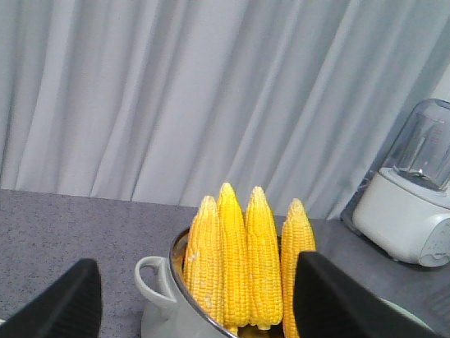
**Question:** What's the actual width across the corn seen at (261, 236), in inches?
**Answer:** I'd put it at 1.5 inches.

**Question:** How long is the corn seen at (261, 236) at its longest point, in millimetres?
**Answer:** About 186 millimetres.

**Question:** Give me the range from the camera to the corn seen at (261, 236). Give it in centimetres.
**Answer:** Roughly 52.9 centimetres from the viewpoint.

